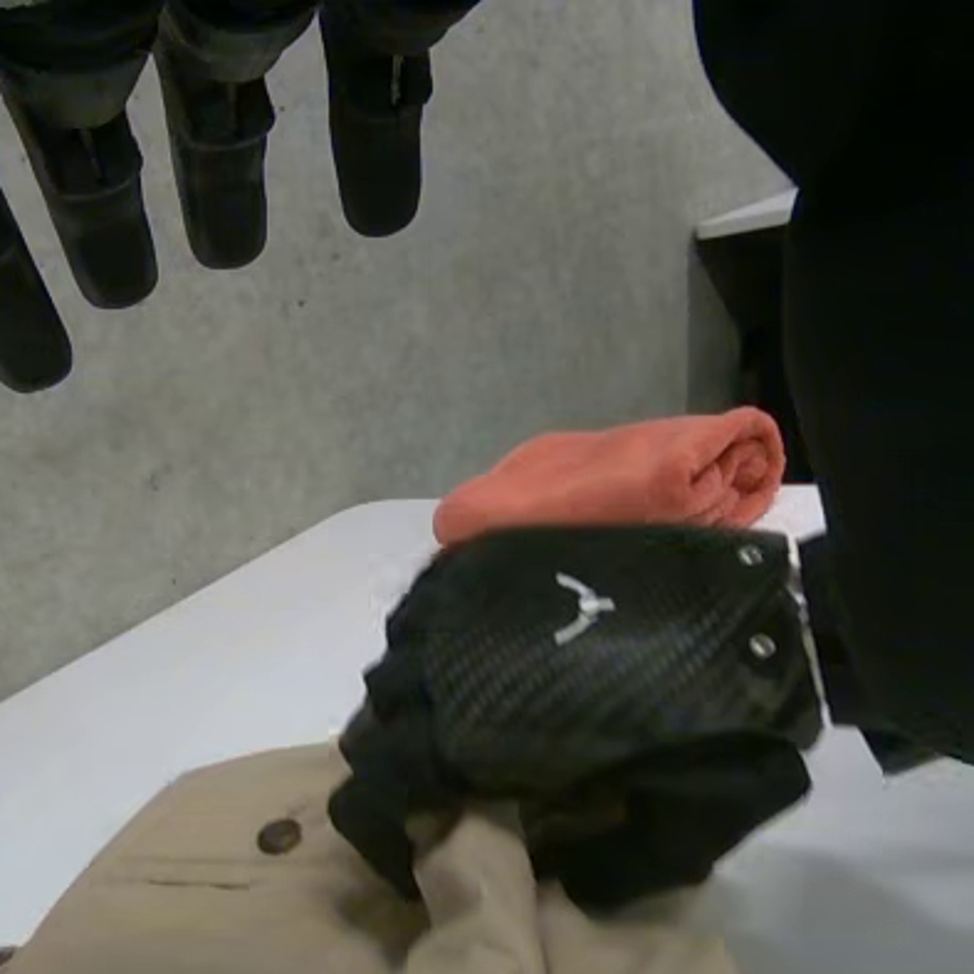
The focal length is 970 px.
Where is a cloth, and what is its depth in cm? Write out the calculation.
Pixel: (708, 470)
Opposite edges: (465, 483), (786, 464)
Size in the image = √((786 - 465)² + (483 - 464)²) = 322 px
Physical size ≈ 23.3 cm
Depth = focal length × physical size / size in the image = 970 × 23.3 / 322 = 70.2 cm
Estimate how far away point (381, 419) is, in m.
1.058
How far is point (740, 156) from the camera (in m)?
1.833
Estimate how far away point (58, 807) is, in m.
0.540
